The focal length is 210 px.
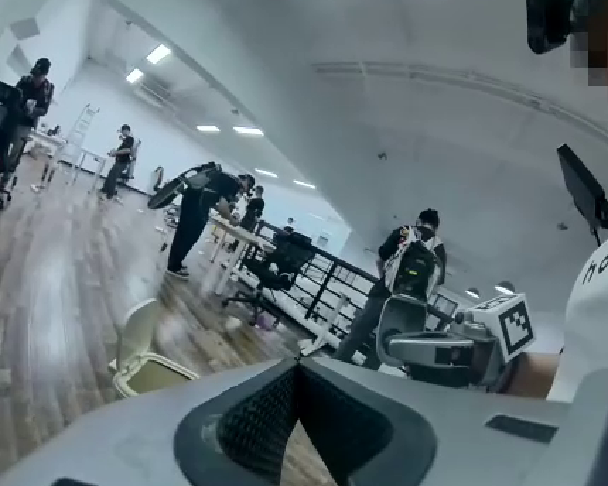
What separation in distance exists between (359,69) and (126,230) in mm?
3953

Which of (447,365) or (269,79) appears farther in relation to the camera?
(269,79)

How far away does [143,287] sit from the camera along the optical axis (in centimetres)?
157.9

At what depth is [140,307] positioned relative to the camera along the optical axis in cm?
48.0

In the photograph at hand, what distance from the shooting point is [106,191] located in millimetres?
3496

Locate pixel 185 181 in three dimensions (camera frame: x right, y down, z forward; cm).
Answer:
(-122.5, -65.9, 202.4)

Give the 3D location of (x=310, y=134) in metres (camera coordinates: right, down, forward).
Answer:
(0.118, -1.821, 3.410)

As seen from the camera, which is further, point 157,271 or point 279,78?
point 279,78

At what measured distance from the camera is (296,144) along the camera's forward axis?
3.304 metres

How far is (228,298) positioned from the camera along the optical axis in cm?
214.8

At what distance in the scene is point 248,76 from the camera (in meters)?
2.167

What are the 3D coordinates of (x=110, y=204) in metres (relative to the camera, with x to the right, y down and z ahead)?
(-3.772, -0.827, 3.293)

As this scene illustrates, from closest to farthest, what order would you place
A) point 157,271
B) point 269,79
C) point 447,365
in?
point 447,365, point 157,271, point 269,79

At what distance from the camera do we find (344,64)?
96.54 inches

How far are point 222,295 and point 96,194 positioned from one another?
3883mm

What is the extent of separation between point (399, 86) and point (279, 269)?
9.584 feet

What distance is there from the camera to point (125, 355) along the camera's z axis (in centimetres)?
44.3

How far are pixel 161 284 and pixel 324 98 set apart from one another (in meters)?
3.664

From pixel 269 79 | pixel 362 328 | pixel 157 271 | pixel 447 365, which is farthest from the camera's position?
pixel 269 79

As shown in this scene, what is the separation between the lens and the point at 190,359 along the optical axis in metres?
1.132

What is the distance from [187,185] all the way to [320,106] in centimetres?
257.9

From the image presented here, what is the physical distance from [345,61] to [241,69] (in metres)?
1.388
